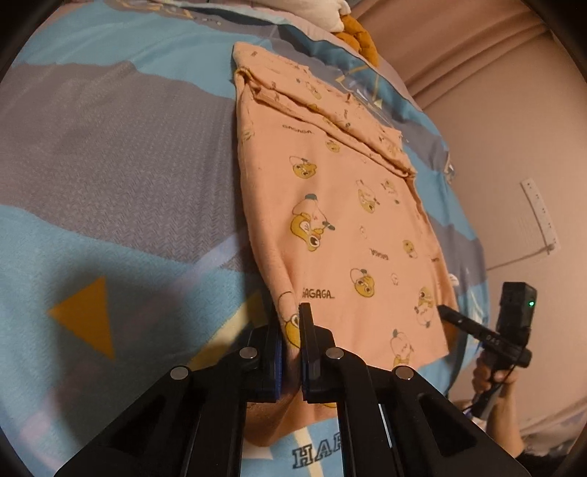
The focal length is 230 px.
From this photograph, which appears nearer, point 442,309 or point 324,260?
point 324,260

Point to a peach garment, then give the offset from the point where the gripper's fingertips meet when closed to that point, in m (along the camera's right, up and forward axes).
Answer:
[330,191], offset (0.034, 0.088, 0.065)

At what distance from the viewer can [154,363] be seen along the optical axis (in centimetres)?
7.8

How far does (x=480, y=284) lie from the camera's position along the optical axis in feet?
1.64

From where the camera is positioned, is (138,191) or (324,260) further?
(324,260)

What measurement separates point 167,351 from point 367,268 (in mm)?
162

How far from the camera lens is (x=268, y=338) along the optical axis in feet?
0.29

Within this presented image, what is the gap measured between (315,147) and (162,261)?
0.596 ft

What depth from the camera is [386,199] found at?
0.885 ft

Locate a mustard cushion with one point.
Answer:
[358, 40]

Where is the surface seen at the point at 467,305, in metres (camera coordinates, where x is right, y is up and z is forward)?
(0.350, -0.107, 0.345)

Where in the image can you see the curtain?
[452, 38]

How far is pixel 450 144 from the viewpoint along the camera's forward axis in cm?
110.2

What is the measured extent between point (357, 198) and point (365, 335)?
136 millimetres

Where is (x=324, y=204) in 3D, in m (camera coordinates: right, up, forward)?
(0.026, 0.038, 0.182)

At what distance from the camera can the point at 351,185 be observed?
0.23m

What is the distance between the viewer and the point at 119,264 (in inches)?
3.30

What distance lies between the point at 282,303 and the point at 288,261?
3.3cm

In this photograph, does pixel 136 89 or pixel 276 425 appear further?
pixel 136 89

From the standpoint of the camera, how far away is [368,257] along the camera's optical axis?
193 millimetres
